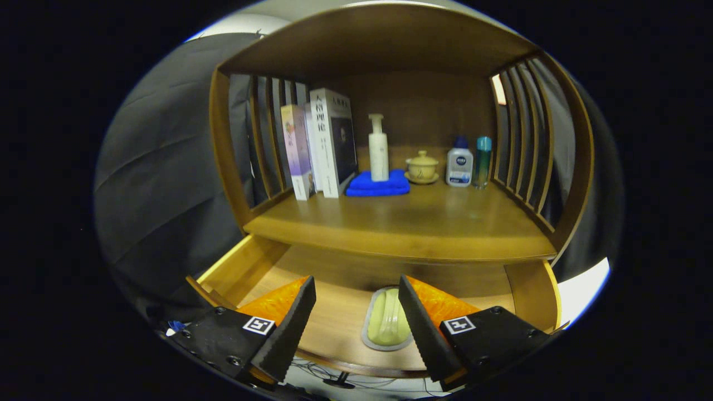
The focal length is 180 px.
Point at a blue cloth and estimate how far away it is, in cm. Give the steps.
Pixel: (362, 187)
Edges: (349, 185), (407, 181)
Span in pixels = √((407 - 349)² + (185 - 181)²) = 58 px
True span ≈ 12.7 cm
Distance from the camera = focal length × true span / span in pixels = 180 × 12.7 / 58 = 39.4 cm
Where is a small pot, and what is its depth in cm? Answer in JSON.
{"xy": [421, 165], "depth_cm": 39.4}
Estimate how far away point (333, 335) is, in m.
0.205
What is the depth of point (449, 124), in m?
0.403
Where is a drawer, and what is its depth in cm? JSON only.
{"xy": [263, 263], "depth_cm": 32.5}
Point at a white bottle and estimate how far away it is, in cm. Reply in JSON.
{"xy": [459, 170], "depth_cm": 37.7}
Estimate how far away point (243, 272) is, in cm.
27.1
